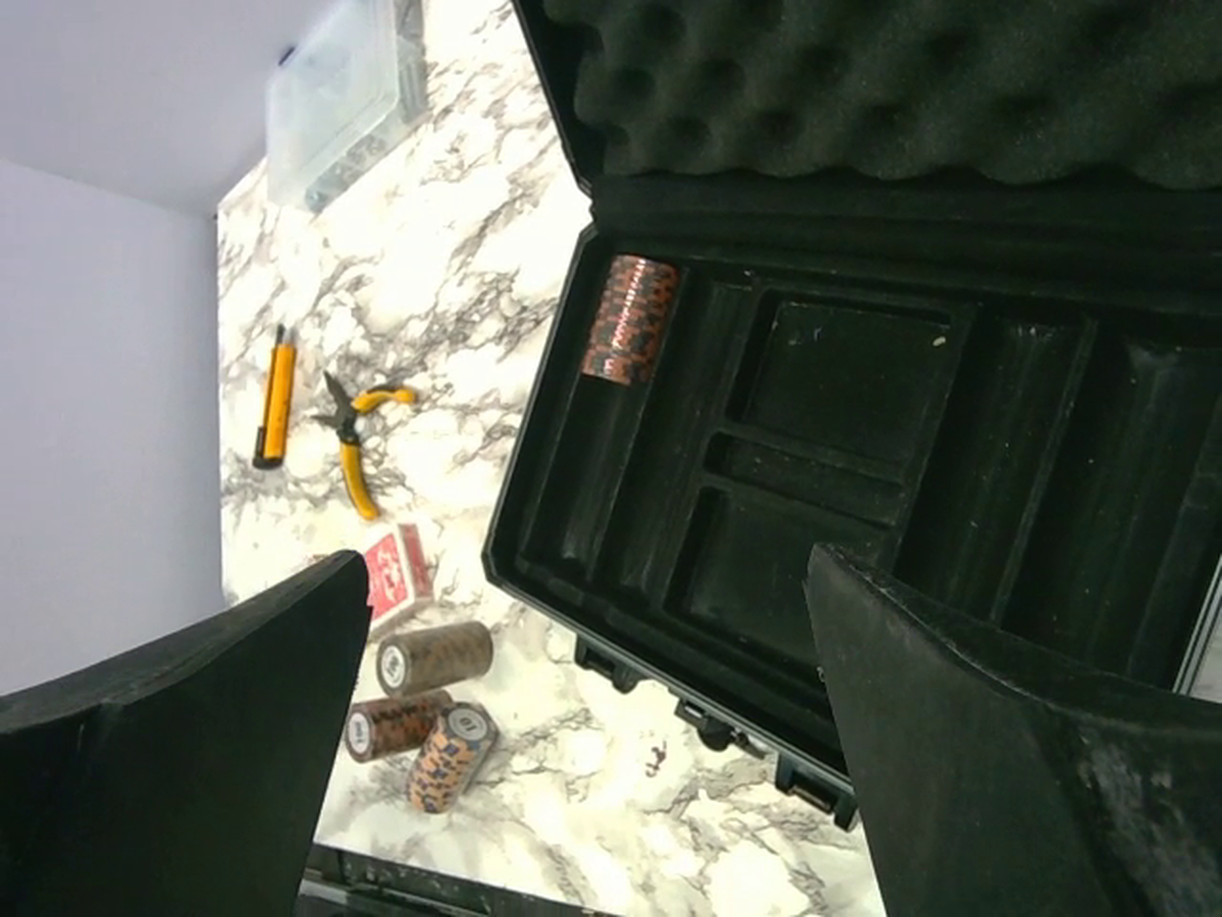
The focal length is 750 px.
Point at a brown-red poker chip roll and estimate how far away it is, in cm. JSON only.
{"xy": [638, 295], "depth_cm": 39.6}
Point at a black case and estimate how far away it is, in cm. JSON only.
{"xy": [940, 363], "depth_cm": 32.8}
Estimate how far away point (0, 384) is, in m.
0.745
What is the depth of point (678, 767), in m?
0.415
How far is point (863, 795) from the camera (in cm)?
11.6
